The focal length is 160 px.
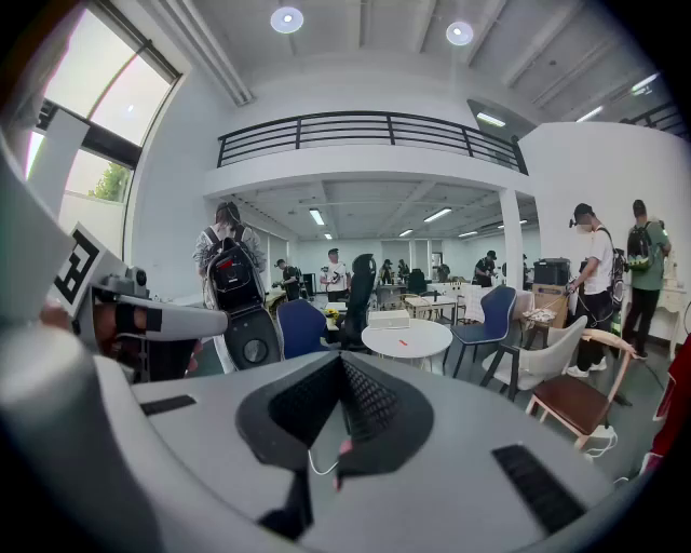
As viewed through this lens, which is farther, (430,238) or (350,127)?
(430,238)

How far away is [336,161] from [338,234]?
3.148 metres

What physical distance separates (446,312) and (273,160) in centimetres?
365.0

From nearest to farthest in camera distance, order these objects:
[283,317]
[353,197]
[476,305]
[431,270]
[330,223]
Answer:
[283,317] < [476,305] < [353,197] < [330,223] < [431,270]

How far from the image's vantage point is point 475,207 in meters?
3.561

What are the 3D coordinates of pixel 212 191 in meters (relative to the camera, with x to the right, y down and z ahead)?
(-2.162, -1.345, 2.058)

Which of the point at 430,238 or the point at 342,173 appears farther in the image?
the point at 430,238

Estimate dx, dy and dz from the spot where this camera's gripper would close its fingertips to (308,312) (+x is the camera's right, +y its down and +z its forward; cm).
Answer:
(-26.2, 23.5, 106.8)

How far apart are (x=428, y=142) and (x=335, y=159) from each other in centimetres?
167.2

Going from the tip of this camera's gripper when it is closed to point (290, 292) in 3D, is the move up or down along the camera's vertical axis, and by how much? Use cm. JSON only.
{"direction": "down", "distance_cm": 36.3}

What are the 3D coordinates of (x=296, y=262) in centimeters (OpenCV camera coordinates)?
(-160.7, -36.5, 529.7)

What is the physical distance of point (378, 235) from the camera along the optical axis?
5.203m

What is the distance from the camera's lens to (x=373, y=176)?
7.038ft

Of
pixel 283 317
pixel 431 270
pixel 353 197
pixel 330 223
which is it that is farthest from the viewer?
pixel 431 270

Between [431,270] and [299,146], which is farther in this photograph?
[431,270]

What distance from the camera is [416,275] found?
5008 mm

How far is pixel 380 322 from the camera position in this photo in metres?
0.933

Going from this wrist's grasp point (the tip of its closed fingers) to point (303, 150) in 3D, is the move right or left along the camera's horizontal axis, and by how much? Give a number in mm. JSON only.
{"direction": "left", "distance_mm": 579}

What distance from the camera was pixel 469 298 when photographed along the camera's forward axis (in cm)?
189.4

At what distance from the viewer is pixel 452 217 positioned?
453.9cm

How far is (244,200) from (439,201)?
4.597 m

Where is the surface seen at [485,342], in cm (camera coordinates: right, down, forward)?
(111.8, 54.9, 99.8)

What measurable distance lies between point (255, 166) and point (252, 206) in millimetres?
1830

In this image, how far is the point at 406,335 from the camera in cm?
81.8

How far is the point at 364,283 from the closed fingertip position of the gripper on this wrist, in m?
1.302

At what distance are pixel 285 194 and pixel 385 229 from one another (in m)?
3.100

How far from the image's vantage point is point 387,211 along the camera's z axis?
4.350 m
